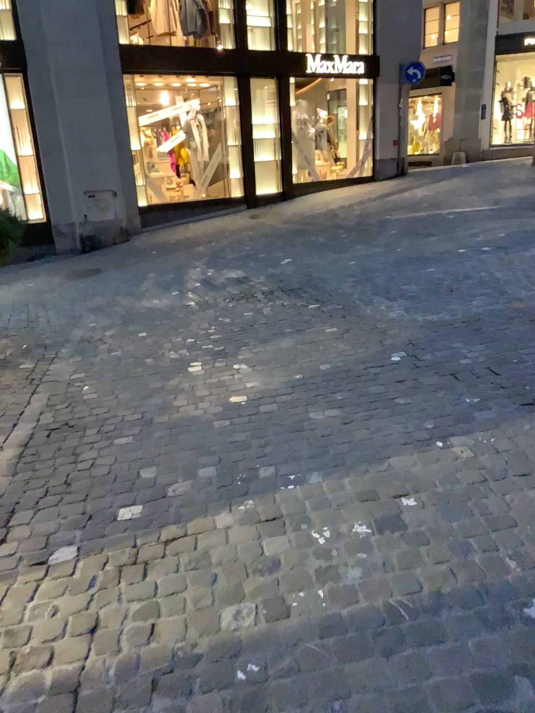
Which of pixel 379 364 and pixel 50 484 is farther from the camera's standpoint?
pixel 379 364

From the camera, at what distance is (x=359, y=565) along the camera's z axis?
192 cm

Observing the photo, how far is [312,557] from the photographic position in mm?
1995

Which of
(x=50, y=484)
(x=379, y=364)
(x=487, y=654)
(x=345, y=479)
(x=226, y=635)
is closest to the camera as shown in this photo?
(x=487, y=654)

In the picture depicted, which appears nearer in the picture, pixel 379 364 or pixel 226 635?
pixel 226 635

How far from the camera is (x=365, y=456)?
2.62m

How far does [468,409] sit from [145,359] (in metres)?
2.42

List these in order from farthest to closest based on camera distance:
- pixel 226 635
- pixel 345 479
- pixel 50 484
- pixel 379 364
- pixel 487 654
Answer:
pixel 379 364 > pixel 50 484 > pixel 345 479 > pixel 226 635 > pixel 487 654

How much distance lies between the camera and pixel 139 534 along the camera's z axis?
225cm

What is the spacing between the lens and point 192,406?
3426mm

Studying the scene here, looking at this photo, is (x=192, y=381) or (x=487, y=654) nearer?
(x=487, y=654)

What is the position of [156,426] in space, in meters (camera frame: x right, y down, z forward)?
(-0.60, 0.42, 3.22)

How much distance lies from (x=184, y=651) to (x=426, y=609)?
0.70 m

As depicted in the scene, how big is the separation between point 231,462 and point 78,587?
36.1 inches

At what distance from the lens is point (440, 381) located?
10.9 ft

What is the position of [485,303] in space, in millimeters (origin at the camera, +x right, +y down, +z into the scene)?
(1707, -352, 4641)

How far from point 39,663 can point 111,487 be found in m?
0.98

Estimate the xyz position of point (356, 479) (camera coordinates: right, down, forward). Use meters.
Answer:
(0.37, 0.54, 2.44)

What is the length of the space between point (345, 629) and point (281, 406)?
1.67m

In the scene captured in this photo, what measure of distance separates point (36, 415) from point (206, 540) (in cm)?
189

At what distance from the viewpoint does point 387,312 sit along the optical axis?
4.82m

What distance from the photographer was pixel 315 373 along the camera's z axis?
3699 mm

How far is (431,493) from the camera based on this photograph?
227 cm
